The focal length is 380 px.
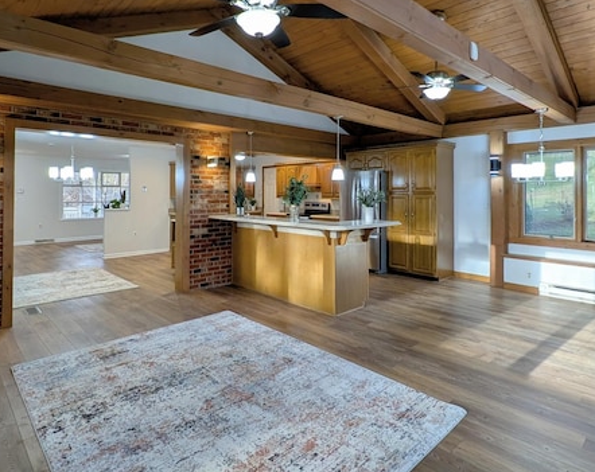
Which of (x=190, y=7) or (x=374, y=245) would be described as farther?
(x=374, y=245)

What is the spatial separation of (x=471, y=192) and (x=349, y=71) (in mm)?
2868

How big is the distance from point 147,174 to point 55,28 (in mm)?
6943

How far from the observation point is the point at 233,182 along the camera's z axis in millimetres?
6381

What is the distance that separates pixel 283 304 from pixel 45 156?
984 cm

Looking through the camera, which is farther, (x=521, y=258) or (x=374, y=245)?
(x=374, y=245)

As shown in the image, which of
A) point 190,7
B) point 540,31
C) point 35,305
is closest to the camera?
point 540,31

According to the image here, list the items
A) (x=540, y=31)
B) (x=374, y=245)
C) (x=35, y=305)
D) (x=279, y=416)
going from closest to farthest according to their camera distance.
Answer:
1. (x=279, y=416)
2. (x=540, y=31)
3. (x=35, y=305)
4. (x=374, y=245)

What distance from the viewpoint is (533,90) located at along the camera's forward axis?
12.2 ft

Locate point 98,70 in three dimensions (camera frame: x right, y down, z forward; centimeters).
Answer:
(-236, -202, 477)

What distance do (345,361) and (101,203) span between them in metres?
11.5

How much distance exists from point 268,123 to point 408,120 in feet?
7.53

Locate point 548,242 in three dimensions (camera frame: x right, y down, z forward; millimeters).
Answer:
(3776, 95, 5387)

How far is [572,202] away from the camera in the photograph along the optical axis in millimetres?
5178

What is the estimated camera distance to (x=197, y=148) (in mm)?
6015

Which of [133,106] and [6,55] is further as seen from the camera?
[133,106]

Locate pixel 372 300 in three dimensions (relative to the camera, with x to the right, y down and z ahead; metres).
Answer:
(1.05, 0.86, 5.24)

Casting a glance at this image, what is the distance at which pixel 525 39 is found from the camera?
406cm

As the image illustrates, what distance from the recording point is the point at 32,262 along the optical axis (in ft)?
28.4

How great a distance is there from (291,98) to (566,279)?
14.6ft

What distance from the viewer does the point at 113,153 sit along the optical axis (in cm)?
1121

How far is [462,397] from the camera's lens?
108 inches

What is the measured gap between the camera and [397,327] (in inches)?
165
